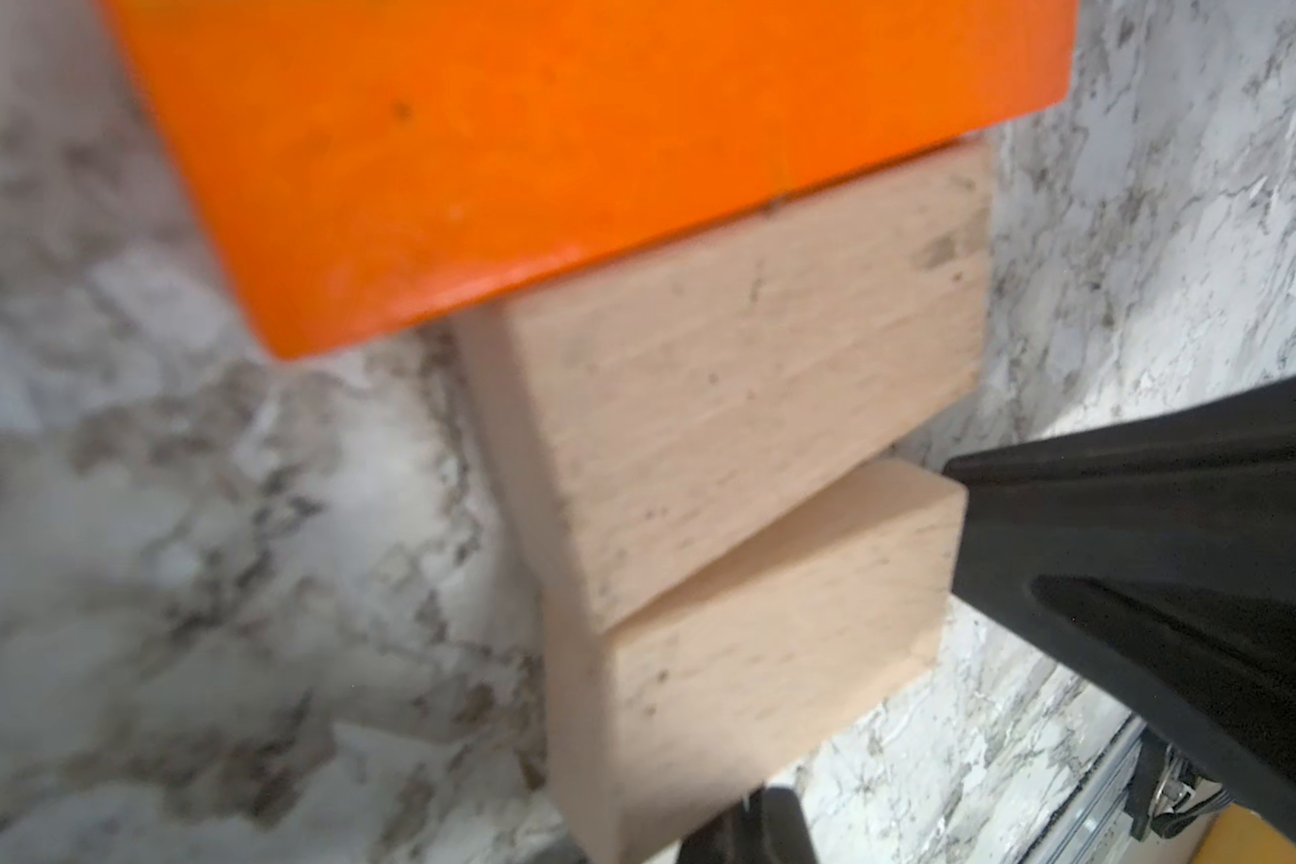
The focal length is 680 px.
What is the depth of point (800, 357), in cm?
6.6
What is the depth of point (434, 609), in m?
0.064
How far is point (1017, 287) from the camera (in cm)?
11.8
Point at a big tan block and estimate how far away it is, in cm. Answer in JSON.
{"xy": [691, 383], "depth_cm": 5.8}
